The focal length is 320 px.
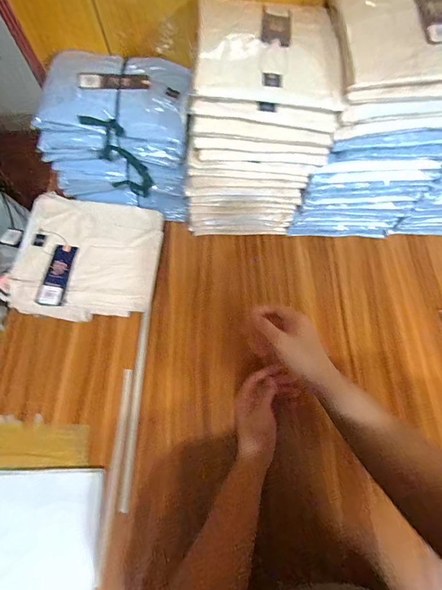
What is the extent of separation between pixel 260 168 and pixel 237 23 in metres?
0.205

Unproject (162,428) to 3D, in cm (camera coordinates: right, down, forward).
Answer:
(-10.5, 23.8, 56.7)

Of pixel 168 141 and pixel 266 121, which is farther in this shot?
pixel 168 141

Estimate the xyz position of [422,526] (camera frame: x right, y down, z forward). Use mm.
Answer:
(232, 267, 378)

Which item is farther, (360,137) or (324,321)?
(324,321)

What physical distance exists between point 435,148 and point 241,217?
34.0 cm

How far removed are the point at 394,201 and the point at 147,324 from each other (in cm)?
53.5

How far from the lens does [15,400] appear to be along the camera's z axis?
0.584m

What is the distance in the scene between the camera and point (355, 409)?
1.340 feet

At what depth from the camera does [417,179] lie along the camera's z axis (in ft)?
1.820

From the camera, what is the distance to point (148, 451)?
554 mm

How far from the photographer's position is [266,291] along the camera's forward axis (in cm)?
65.8

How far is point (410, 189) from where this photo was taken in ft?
1.890

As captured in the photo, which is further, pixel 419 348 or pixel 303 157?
pixel 419 348

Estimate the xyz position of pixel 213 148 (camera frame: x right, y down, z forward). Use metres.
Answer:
(-0.013, -0.237, 0.506)

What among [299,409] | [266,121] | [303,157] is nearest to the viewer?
[266,121]

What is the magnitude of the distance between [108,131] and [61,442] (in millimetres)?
546

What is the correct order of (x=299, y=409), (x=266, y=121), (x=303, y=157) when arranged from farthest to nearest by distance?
(x=299, y=409), (x=303, y=157), (x=266, y=121)

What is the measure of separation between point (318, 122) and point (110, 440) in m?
0.617

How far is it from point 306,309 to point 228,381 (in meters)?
0.210

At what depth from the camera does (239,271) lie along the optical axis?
0.675 meters

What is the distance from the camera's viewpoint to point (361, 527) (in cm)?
50.5

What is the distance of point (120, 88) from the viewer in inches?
21.12
